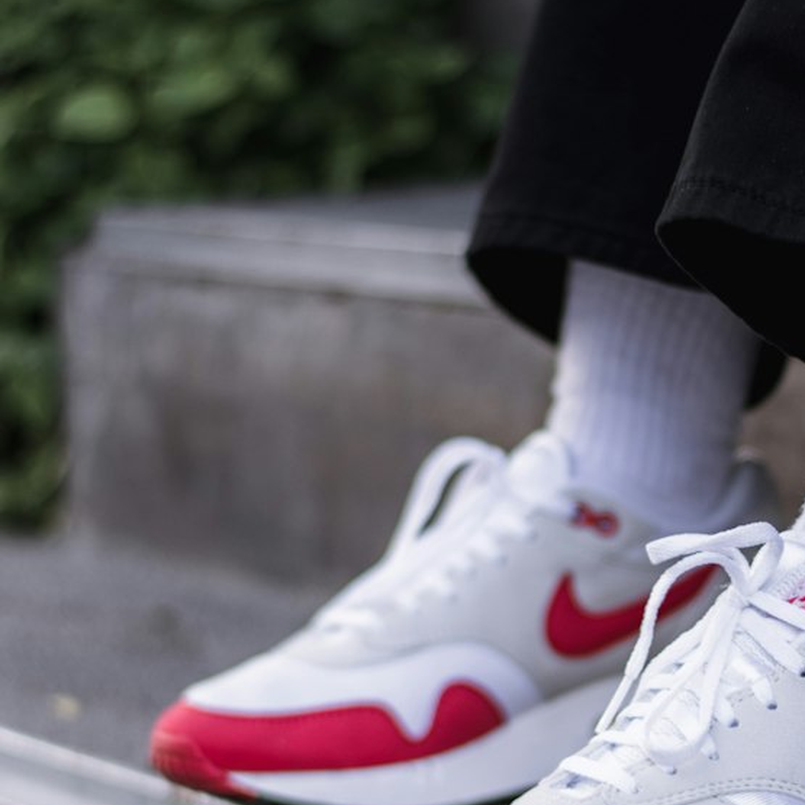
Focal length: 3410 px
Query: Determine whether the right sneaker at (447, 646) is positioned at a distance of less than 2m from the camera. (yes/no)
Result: yes
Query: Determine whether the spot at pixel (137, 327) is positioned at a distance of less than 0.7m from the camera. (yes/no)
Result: no
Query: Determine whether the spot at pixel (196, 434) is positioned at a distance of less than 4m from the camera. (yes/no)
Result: yes
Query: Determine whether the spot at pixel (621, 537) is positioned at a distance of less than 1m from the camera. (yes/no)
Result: no
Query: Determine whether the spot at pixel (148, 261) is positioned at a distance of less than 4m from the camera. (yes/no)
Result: yes
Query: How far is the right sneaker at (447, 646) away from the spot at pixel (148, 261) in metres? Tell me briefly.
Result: 0.62m
